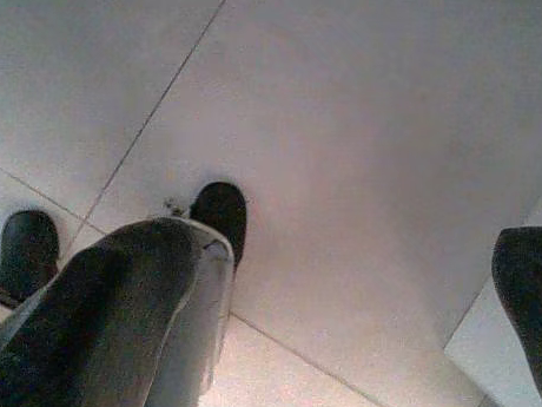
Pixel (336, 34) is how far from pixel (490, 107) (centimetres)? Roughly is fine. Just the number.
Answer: 22
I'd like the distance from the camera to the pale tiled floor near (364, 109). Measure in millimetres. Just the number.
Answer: 608
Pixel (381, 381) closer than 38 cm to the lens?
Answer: no
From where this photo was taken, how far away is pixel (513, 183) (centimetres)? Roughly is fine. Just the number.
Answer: 61
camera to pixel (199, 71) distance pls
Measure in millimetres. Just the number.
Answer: 608
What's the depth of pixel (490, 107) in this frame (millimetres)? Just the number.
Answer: 607
